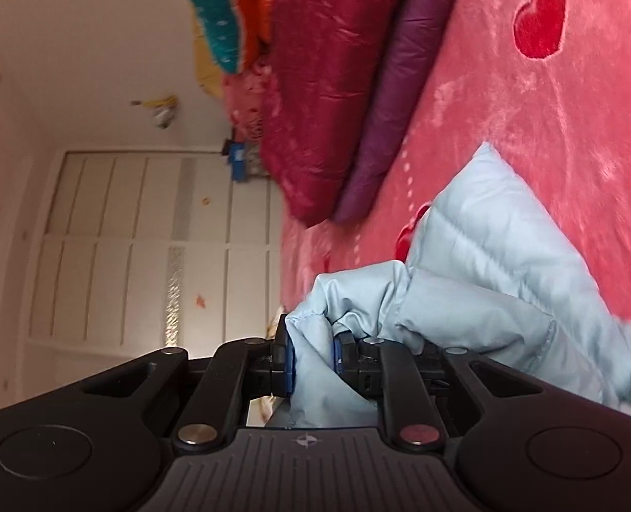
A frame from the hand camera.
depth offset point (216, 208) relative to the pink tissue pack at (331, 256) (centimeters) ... pink tissue pack not visible
bed (x, y) ... (613, 124)
point (43, 261) z-depth (centimeters) ... 236
measured depth of point (269, 241) (centimeters) ... 274
